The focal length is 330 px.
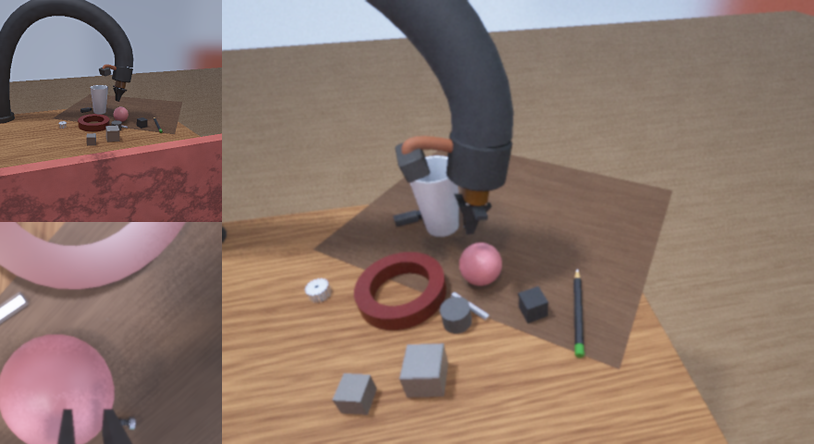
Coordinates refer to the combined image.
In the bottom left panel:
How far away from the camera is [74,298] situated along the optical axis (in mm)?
179

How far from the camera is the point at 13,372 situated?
0.136m

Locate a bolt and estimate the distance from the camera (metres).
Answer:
(129, 422), 0.188 metres

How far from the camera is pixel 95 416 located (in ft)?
0.455

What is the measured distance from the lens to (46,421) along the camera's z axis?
130 millimetres

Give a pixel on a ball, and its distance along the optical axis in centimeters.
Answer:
(53, 388), 13.0 centimeters

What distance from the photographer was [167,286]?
18.3 centimetres

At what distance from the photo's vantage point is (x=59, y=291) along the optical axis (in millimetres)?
177

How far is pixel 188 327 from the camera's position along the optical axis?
18.8 cm
